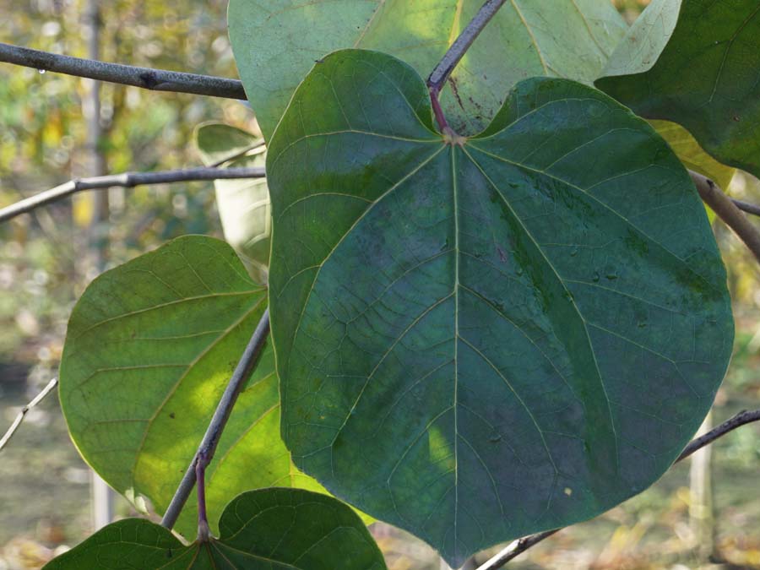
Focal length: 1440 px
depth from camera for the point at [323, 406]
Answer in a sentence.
The distance between the lens and the point at [323, 406] is 36.8 cm.
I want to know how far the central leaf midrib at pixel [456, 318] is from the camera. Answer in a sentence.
The central leaf midrib at pixel [456, 318] is at a depth of 37.2 cm.
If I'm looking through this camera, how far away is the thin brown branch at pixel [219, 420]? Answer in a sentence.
Relative to the camera, the thin brown branch at pixel [219, 420] sits at a depth of 40.4 cm.
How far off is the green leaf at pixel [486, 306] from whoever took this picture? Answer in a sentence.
From the viewpoint of this photo, the green leaf at pixel [486, 306] is 37.4 cm away.
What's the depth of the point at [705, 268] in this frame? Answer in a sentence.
Judging by eye, the point at [705, 268] is 37.4 cm from the camera.
